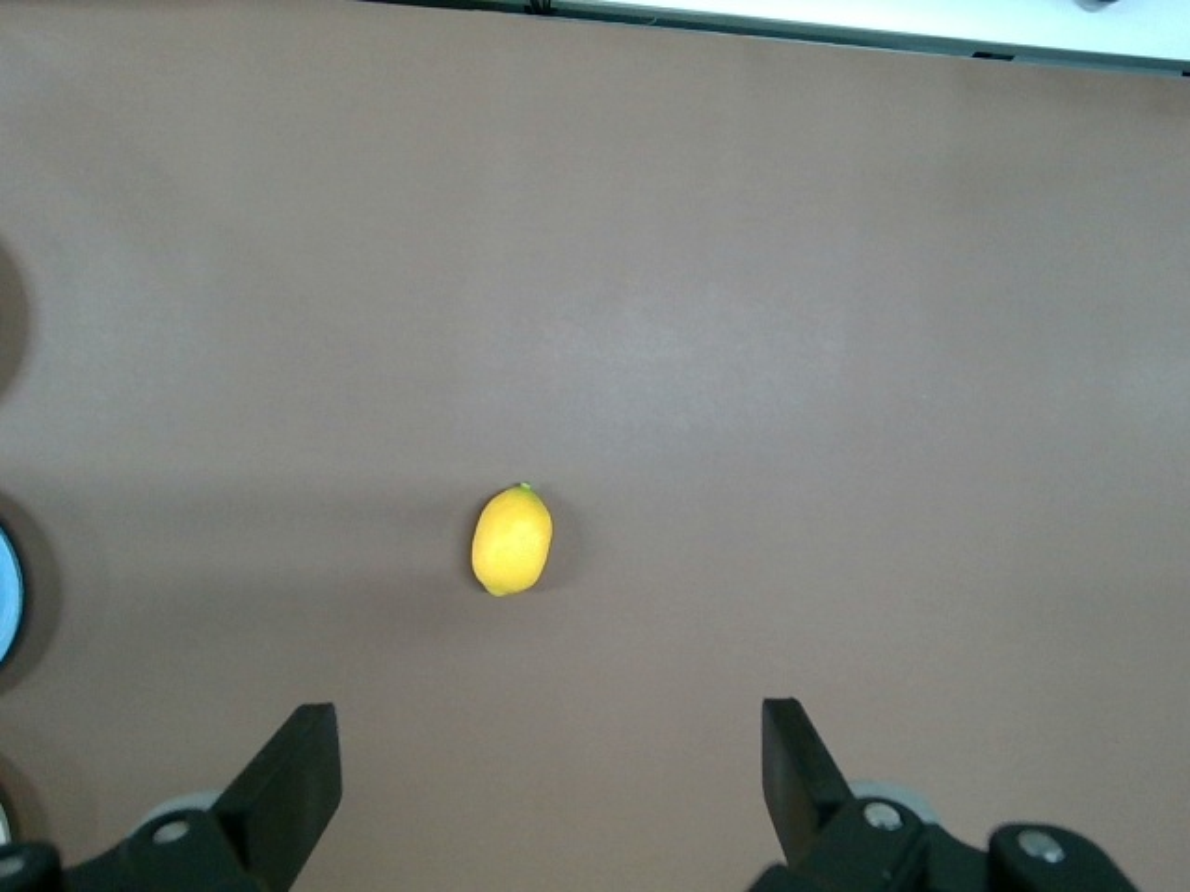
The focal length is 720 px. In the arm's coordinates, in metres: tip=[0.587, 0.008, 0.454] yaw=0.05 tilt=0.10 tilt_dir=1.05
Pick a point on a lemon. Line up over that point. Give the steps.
Lemon: pixel (514, 530)
Where the gripper would land: (553, 503)
Error right in the image ≈ -0.031 m
Error up in the image ≈ -0.014 m
Image right, in the arm's axes = (cos(yaw), sin(yaw)) = (cos(0.05), sin(0.05)) = (0.999, 0.050)
Image up, in the arm's axes = (-sin(yaw), cos(yaw)) = (-0.050, 0.999)
Move = error right × image right + error up × image up = -0.031 × (0.999, 0.050) + (-0.014) × (-0.050, 0.999) = (-0.030, -0.016) m
Goal = tip + move = (0.587, 0.008) + (-0.030, -0.016) = (0.557, -0.008) m
Length of the move = √((-0.030)² + (-0.016)²) = 0.034 m
Lined up to begin with (within 0.02 m)? 0.034 ≥ 0.02, so no
